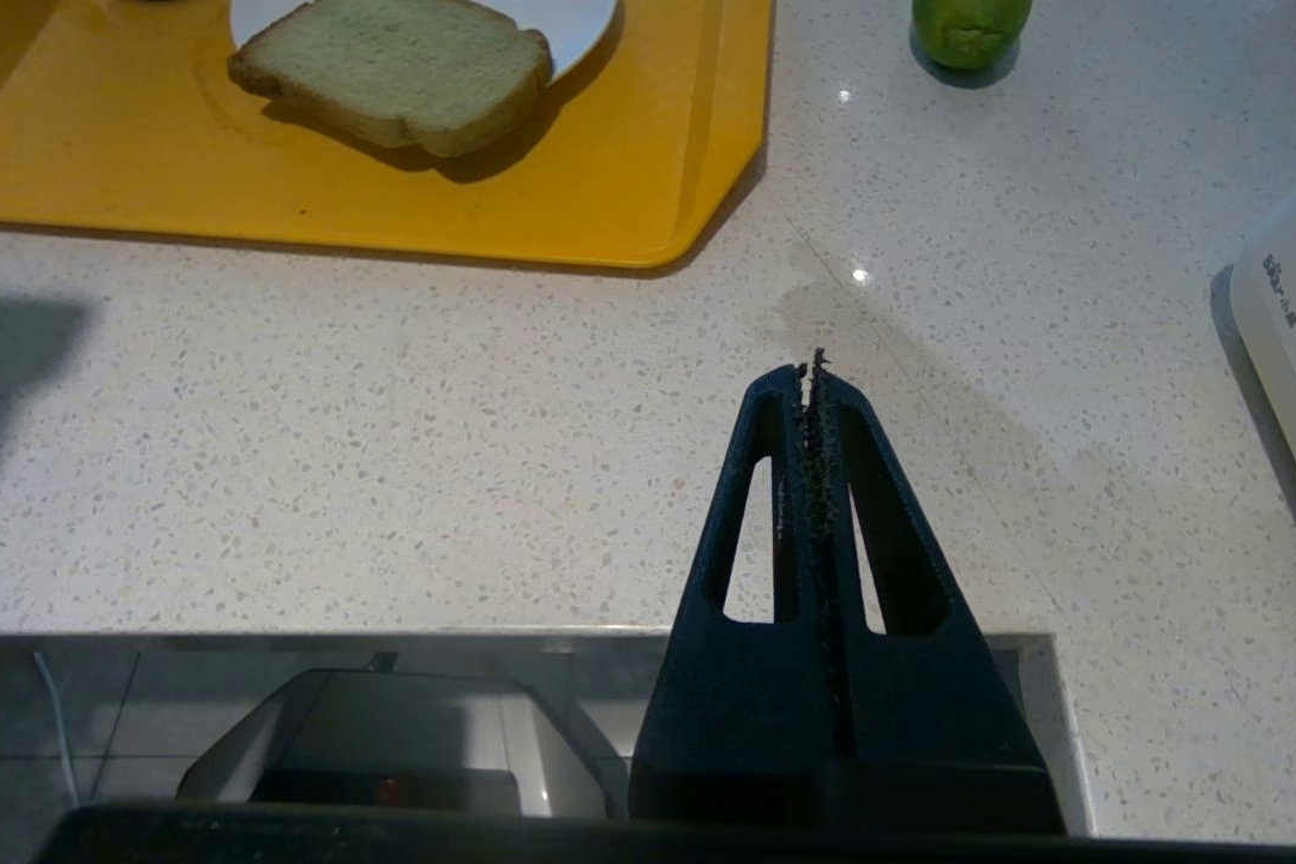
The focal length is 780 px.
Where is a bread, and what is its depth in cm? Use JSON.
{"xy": [423, 73], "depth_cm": 37.3}
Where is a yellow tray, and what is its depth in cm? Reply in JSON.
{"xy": [114, 139], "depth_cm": 38.4}
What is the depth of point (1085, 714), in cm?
28.8
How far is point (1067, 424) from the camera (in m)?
0.342
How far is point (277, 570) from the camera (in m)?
0.298
